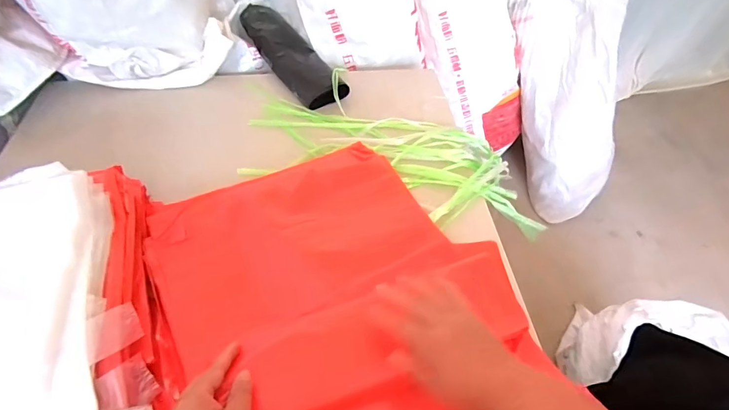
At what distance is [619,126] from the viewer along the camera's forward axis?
1364 millimetres

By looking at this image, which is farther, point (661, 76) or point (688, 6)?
point (661, 76)

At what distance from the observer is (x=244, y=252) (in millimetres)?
523

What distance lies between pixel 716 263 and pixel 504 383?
3.354 ft

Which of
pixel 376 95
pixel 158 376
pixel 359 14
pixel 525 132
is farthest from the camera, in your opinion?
pixel 525 132

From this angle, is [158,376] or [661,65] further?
[661,65]

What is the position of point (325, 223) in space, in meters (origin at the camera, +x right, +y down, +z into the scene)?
(-0.056, 0.025, 0.550)

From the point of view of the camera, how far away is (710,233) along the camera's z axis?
41.57 inches

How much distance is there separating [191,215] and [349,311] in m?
0.27

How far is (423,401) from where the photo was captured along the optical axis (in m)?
0.39

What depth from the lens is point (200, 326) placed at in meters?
0.46

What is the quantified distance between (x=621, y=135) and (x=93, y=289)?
4.965 ft

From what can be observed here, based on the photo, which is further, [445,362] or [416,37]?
[416,37]

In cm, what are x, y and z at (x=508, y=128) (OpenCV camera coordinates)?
(41.3, -22.0, 112.6)

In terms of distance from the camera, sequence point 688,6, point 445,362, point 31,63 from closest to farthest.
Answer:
point 445,362, point 31,63, point 688,6

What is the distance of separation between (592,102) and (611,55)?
0.11 meters

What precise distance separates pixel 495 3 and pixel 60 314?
0.97 m

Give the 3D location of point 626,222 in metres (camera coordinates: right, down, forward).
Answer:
(0.738, 0.048, 1.112)

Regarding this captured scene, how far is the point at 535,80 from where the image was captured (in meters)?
1.03

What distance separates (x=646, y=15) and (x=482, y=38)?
0.75 m

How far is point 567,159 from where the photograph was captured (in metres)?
1.06

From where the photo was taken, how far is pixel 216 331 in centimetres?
45.8

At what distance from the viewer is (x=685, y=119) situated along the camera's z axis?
1.35 metres
